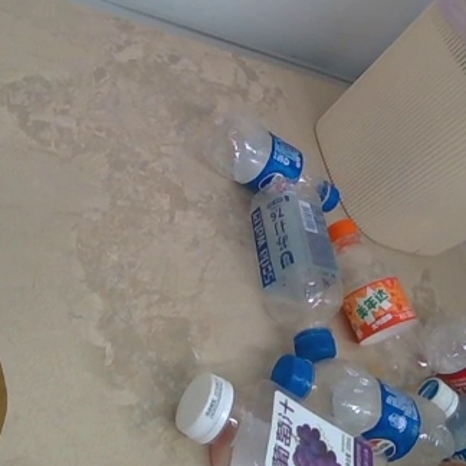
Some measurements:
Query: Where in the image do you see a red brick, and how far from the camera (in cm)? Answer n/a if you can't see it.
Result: n/a
Query: lateral offset of the orange-labelled bottle near (374, 308) from the end effector's fingertips. Give it in cm. Answer n/a if you can't see it.
Result: Close to 12.4 centimeters to the right.
Query: Does this frame include the grape-labelled bottle? Write 1 for yes and 0 for no.
Result: 1
